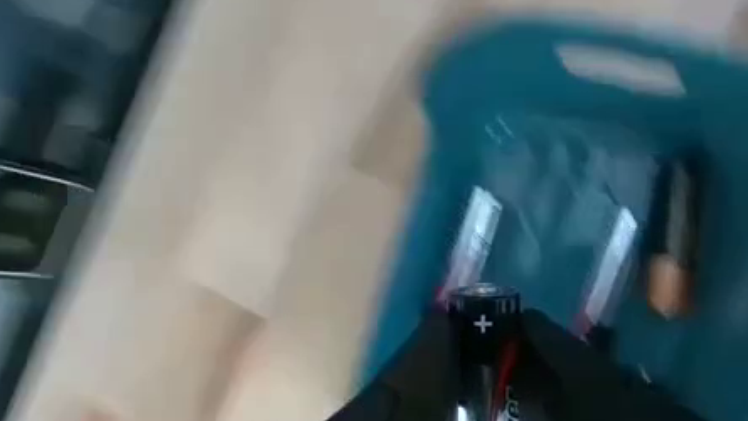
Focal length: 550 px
Along the image's vertical axis, the small teal plastic tray at (728,113) is displaced from the copper-tipped battery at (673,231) in this direction: up.
the way the small teal plastic tray at (728,113) has to move sideways to be horizontally centred in the shot: left.
